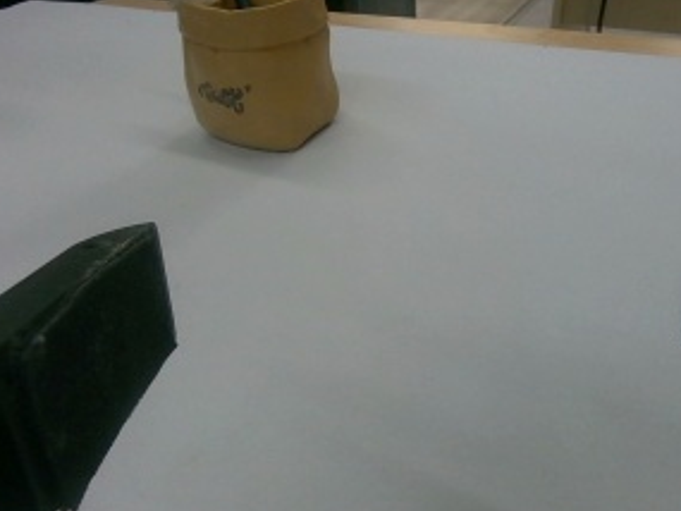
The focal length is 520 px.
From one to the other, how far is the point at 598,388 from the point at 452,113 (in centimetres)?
20.1

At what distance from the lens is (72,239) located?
257mm

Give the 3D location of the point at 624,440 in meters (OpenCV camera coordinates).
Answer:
(0.080, 0.052, 0.139)

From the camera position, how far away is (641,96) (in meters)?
0.295

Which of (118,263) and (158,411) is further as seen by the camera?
(158,411)

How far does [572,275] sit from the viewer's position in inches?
7.52

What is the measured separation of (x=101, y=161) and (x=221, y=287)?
0.492 ft

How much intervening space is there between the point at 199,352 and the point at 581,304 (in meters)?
0.138

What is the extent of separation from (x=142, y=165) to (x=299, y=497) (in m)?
0.222

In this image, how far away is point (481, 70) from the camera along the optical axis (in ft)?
1.159

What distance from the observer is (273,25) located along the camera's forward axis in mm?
251

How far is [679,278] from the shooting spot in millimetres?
181

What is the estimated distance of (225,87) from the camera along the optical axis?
0.276 metres

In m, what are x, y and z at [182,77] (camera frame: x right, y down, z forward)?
(-0.118, -0.135, 0.404)

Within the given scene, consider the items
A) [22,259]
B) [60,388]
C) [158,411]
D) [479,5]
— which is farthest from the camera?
[479,5]

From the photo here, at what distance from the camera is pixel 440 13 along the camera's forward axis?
266.0 centimetres

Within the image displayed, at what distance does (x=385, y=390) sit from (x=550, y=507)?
0.191 ft

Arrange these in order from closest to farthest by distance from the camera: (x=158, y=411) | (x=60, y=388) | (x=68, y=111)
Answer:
(x=60, y=388) → (x=158, y=411) → (x=68, y=111)

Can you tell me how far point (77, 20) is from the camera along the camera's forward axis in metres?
0.562

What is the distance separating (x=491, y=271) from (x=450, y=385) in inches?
2.22

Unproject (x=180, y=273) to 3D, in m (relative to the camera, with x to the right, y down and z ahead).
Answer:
(-0.067, 0.008, 0.226)

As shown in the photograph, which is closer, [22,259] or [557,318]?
[557,318]

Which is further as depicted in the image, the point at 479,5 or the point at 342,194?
the point at 479,5
